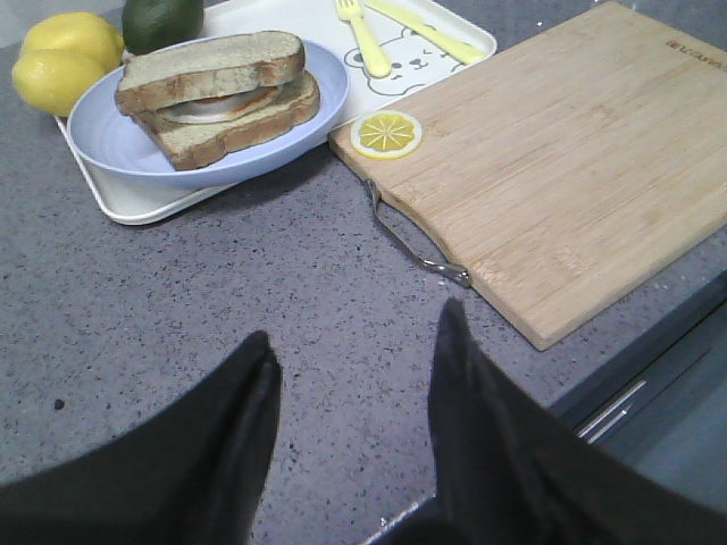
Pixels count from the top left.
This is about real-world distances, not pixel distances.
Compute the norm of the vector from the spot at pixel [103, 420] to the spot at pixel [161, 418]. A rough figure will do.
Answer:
About 27cm.
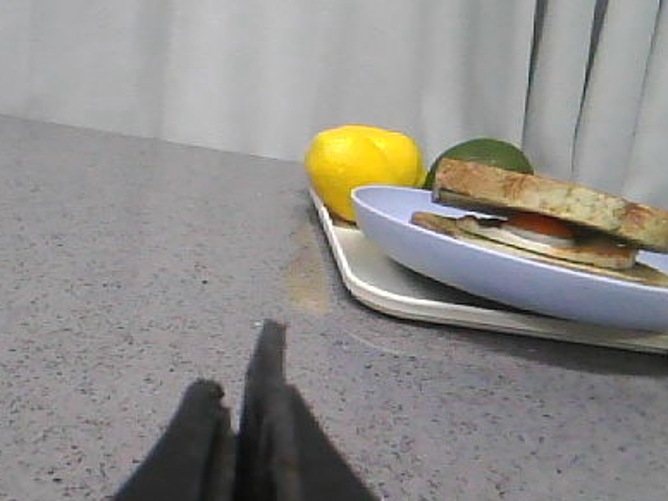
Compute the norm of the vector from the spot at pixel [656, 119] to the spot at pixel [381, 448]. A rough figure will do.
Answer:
About 61cm.
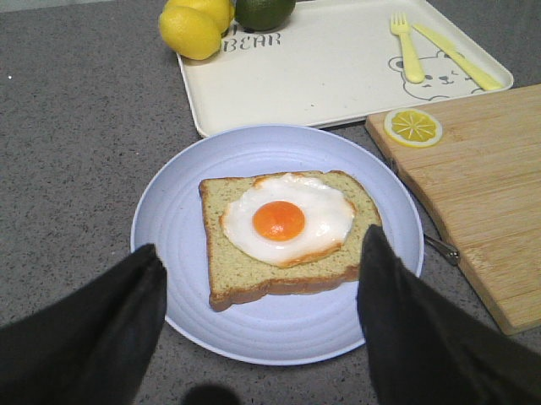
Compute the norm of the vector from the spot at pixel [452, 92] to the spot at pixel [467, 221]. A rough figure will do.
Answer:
About 20cm.
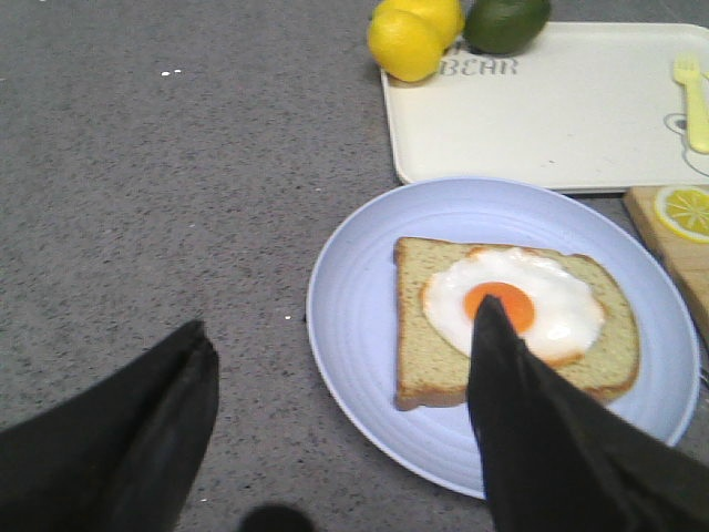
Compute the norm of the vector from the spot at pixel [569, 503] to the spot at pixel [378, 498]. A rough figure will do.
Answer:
About 22cm.
